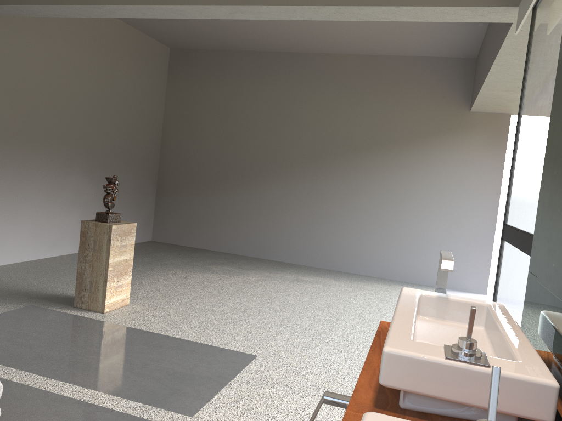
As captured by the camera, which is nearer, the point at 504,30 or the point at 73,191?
the point at 504,30

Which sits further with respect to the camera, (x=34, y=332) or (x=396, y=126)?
(x=396, y=126)

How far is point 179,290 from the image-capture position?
4746mm

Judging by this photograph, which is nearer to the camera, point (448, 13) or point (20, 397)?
point (20, 397)

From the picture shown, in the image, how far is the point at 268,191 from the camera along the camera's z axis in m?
7.07

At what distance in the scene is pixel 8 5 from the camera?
3830 mm

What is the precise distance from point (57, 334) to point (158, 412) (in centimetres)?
126

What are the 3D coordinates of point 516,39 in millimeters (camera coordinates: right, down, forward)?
(1601, -1131, 3314)

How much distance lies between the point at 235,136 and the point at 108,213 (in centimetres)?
359

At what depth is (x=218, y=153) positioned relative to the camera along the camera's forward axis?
23.9 ft

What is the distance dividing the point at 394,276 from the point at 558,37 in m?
3.40

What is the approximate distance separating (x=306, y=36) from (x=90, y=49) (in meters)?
2.62

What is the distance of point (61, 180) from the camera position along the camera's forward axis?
5.63 m

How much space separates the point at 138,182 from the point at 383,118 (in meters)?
3.61

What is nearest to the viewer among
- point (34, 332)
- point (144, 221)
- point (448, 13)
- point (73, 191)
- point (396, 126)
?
point (448, 13)

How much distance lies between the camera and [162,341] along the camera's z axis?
334 cm

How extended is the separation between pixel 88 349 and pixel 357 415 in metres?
2.46

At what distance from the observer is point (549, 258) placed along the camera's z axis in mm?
1324

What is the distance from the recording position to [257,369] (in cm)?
303

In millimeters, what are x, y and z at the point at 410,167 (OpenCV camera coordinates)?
(1722, -509, 6486)

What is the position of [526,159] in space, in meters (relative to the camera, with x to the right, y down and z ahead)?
(1.88, -0.36, 3.73)

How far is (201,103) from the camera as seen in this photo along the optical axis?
735cm

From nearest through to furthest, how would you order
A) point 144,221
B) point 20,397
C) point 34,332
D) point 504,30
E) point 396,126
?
point 20,397 < point 34,332 < point 504,30 < point 396,126 < point 144,221
